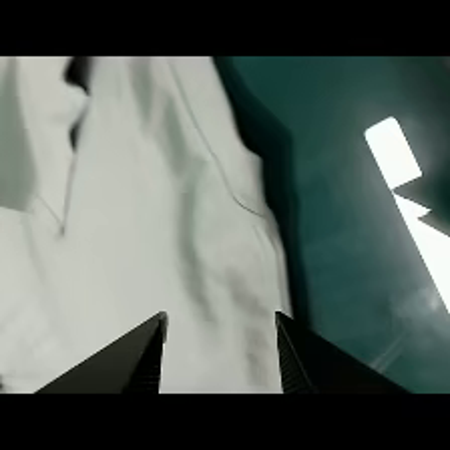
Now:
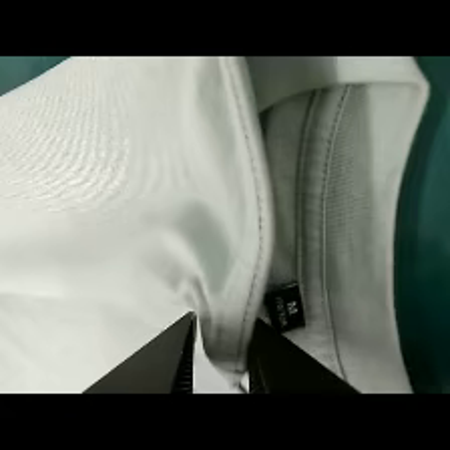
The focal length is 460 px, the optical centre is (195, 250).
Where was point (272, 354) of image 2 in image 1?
on the gripper
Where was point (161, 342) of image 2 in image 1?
on the gripper
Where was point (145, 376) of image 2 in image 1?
on the gripper
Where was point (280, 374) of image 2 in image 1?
on the gripper
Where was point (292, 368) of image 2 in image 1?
on the gripper
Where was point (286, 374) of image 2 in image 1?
on the gripper
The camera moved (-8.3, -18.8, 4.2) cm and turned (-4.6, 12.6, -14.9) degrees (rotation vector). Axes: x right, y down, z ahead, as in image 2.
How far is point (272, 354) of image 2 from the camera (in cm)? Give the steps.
In image 1: it moves with the camera, so can't triangulate
Depth ≈ 15.2 cm
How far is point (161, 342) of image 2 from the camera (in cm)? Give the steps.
In image 1: it moves with the camera, so can't triangulate
Depth ≈ 16.3 cm
